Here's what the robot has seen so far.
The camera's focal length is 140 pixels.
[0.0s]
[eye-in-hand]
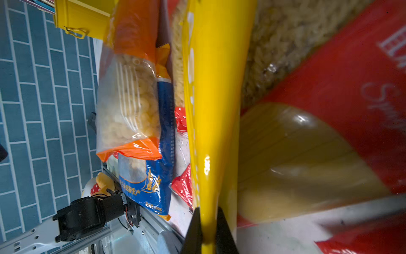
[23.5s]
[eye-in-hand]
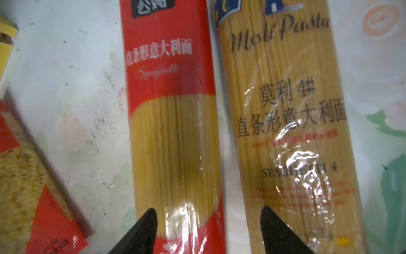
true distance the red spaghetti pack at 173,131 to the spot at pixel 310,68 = 10.4 cm
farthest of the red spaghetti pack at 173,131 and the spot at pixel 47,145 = the spot at pixel 47,145
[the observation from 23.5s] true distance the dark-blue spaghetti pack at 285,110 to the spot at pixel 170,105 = 8.4 cm
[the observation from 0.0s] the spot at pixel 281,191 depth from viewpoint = 10.9 cm
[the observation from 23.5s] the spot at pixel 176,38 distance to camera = 11.1 cm
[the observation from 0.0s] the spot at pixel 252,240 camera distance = 16.3 cm
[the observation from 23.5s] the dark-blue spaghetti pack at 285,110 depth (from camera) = 9.8 cm
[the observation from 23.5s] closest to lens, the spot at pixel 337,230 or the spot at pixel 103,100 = the spot at pixel 337,230
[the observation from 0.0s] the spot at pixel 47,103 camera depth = 53.5 cm
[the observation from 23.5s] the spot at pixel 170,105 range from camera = 11.4 cm
